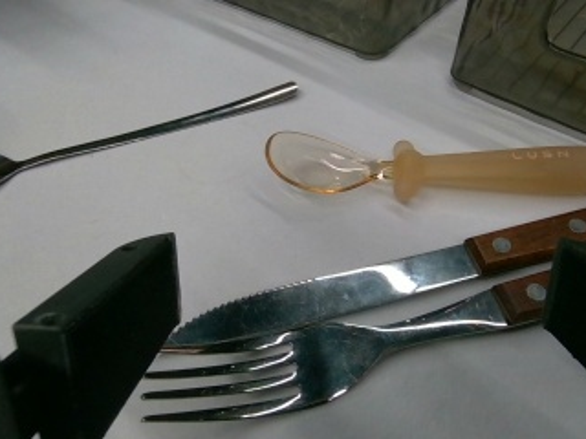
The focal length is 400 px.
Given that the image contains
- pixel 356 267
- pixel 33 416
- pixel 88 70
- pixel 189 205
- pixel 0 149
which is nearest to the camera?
pixel 33 416

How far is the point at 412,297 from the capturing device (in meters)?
0.128

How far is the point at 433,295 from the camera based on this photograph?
127mm

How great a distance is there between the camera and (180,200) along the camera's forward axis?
16.5 cm

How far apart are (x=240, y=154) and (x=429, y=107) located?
0.090 meters

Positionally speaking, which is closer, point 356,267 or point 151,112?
point 356,267

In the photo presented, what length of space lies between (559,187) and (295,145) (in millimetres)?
106

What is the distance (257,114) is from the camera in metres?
0.192

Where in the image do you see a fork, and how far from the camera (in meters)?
(336, 357), 0.118 meters

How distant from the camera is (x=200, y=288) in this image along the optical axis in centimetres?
14.0

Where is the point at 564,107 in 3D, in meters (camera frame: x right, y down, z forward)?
(0.113, -0.047, 0.157)

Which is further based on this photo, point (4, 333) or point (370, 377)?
point (4, 333)

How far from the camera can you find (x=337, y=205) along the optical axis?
0.153 m

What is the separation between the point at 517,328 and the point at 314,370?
0.063 metres

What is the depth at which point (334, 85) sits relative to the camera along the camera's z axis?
199 mm

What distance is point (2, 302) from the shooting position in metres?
0.147

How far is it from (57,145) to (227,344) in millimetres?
137

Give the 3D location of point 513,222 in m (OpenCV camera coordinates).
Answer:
(0.081, 0.001, 0.140)
